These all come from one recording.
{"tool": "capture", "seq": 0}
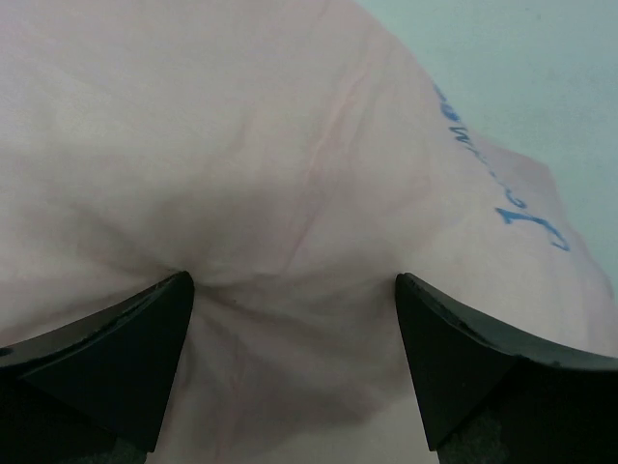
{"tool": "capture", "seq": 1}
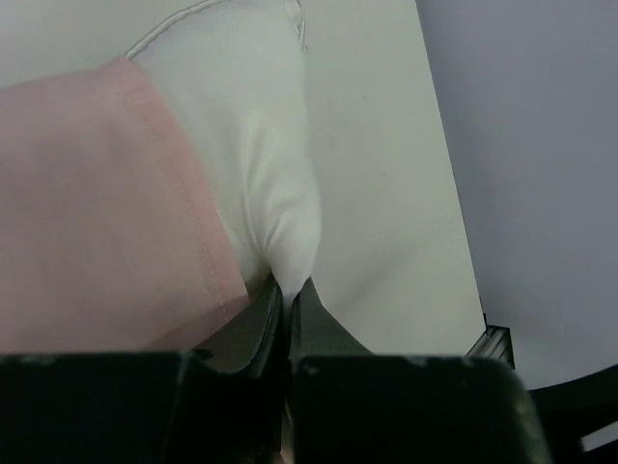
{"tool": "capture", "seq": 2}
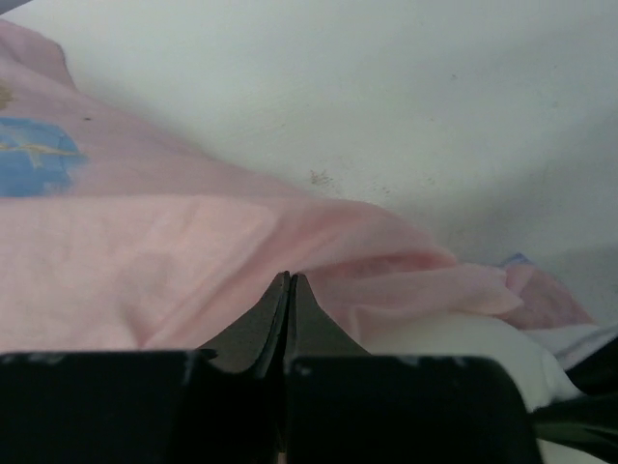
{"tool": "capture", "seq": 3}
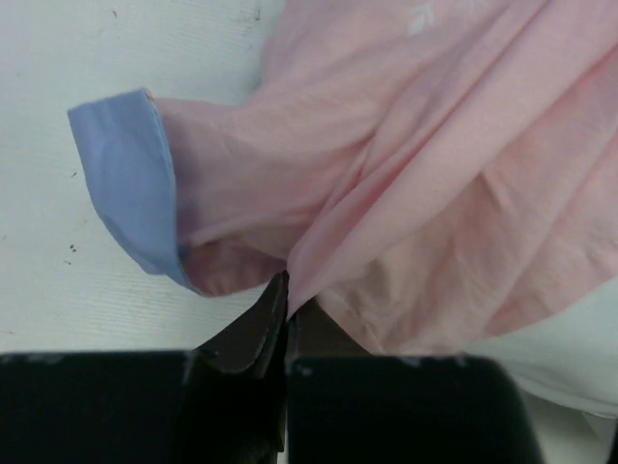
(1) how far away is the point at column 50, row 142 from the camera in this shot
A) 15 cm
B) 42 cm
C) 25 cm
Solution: C
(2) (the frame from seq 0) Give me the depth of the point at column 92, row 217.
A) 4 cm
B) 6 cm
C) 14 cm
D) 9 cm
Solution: C
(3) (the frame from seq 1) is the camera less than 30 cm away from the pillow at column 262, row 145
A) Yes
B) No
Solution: A
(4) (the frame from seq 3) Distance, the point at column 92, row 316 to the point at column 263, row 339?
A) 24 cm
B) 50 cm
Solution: A
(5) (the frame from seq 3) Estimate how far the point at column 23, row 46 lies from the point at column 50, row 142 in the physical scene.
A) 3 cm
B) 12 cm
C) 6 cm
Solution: C
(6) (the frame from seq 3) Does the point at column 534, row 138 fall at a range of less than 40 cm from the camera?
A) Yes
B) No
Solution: A
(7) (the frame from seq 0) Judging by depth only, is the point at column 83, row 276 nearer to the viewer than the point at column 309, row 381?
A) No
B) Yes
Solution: B
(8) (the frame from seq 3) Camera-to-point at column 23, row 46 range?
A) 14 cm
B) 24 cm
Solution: B
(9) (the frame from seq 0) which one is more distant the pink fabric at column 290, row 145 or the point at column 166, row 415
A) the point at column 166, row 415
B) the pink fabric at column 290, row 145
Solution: B
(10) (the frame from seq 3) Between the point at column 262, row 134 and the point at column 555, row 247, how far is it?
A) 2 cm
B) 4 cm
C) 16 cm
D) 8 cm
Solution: C
